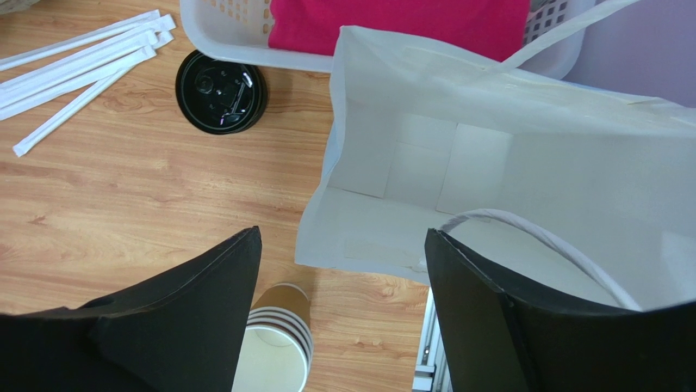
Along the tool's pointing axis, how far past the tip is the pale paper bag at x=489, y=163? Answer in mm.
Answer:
217 millimeters
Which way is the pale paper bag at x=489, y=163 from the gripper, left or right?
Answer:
right
